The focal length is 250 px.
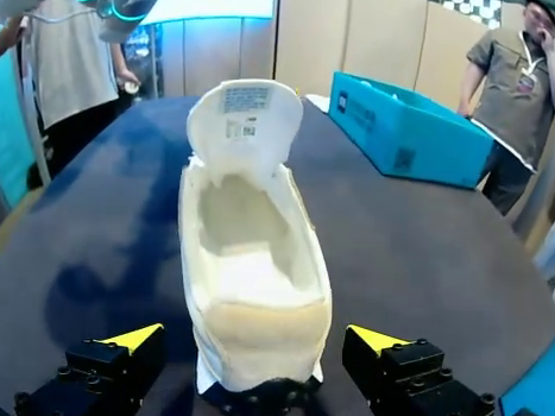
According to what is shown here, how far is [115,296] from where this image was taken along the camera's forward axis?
19.2 cm

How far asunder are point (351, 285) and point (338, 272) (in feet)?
0.066

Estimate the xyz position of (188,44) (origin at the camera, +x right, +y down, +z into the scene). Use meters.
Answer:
(-0.668, -1.349, 1.617)

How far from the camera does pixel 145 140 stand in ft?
1.565

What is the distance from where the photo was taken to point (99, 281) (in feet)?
0.663

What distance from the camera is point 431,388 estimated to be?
0.050 m

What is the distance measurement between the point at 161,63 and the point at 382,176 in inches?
82.26

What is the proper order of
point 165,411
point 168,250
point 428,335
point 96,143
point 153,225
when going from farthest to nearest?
point 96,143
point 153,225
point 168,250
point 428,335
point 165,411

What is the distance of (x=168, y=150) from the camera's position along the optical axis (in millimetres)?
439

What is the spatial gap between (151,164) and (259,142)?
0.303 metres

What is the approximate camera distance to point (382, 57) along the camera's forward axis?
72.81 inches

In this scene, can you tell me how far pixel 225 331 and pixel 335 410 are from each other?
134 millimetres

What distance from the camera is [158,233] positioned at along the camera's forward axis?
26.6 cm

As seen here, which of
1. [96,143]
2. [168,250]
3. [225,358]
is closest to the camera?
[225,358]

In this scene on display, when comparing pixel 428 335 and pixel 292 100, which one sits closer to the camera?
pixel 292 100

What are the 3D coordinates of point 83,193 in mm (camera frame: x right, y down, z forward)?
(-311, -35, 317)

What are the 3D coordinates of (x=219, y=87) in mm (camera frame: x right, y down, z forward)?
(-35, -77, 143)

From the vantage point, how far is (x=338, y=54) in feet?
5.916

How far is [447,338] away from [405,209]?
0.213 meters

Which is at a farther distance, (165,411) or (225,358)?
(165,411)

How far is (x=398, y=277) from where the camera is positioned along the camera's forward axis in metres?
0.250

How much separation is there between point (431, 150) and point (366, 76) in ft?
6.423

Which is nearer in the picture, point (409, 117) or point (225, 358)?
point (225, 358)
